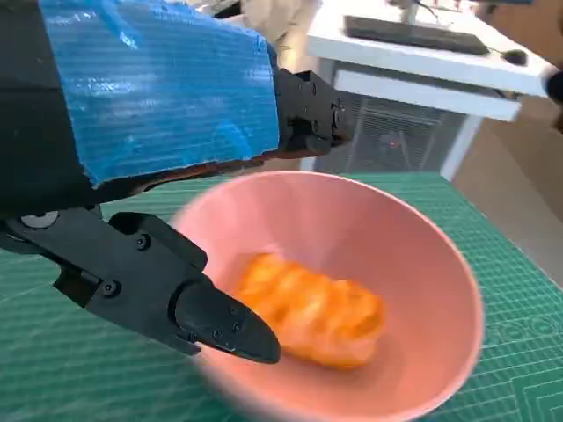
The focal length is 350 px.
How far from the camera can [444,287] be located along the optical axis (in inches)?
9.66

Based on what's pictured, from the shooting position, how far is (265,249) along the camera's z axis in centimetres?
29.3

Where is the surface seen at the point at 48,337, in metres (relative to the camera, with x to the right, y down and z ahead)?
(-0.173, 0.092, 0.255)

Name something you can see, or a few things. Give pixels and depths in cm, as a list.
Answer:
- bowl [422,263]: 26.8 cm

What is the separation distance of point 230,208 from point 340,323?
0.113 m

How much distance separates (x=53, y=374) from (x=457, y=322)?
0.897 feet

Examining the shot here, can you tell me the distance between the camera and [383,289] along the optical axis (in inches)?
11.38

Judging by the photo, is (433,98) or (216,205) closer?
(216,205)

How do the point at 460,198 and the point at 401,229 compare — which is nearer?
the point at 401,229

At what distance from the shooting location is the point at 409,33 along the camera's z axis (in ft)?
3.190

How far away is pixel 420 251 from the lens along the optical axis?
27.2cm

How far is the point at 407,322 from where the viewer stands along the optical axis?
0.848 feet

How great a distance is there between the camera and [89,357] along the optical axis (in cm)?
24.7

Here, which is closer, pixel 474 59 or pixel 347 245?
pixel 347 245

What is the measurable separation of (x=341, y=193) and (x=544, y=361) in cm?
22.5

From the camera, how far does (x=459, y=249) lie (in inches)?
15.61

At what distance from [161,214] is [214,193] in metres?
0.164

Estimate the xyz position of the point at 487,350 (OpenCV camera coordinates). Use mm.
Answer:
(178, 118, 294)
